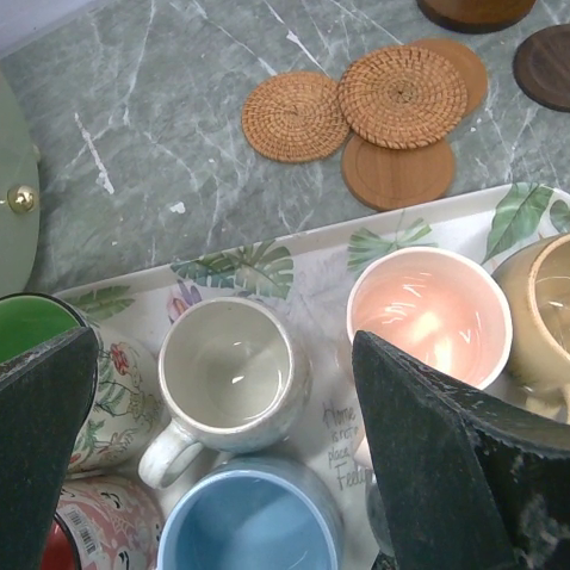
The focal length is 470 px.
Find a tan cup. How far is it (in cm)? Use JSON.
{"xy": [561, 284], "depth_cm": 30.7}
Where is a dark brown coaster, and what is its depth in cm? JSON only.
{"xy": [567, 66], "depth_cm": 39.3}
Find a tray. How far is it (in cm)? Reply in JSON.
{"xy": [302, 274], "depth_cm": 36.5}
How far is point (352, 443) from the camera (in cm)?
32.0
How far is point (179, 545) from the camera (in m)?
0.257
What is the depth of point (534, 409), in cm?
27.6
